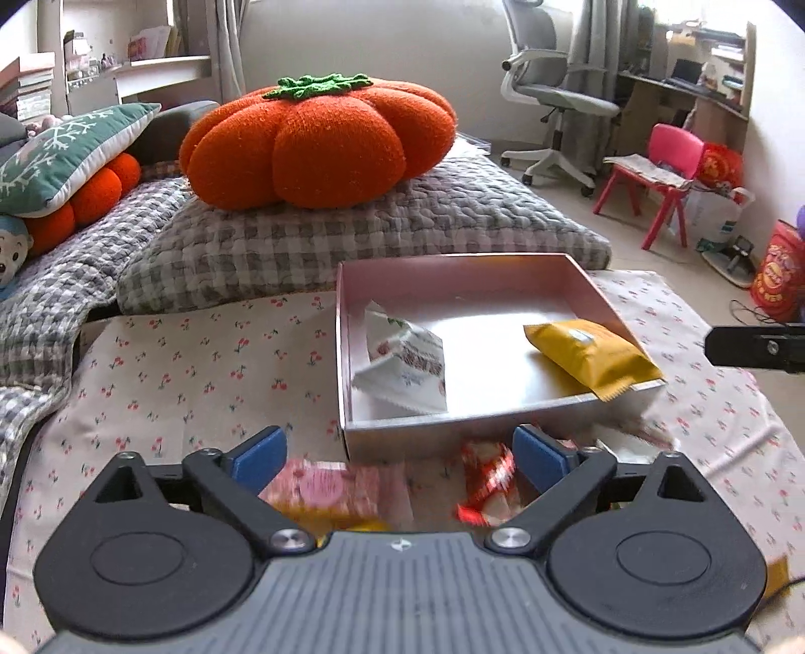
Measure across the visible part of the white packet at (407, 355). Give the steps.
True size ≈ 5.9 cm
Edges: (390, 402), (418, 326)
Apparent size = √((418 − 390)² + (402 − 326)²) = 81 px
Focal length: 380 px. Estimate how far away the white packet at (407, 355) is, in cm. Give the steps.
Depth = focal length × true size / apparent size = 380 × 5.9 / 81 = 27.7 cm
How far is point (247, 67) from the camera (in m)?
1.507
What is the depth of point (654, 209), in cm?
144.9
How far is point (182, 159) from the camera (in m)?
0.388
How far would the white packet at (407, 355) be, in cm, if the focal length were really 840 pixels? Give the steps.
Depth = focal length × true size / apparent size = 840 × 5.9 / 81 = 61.2 cm
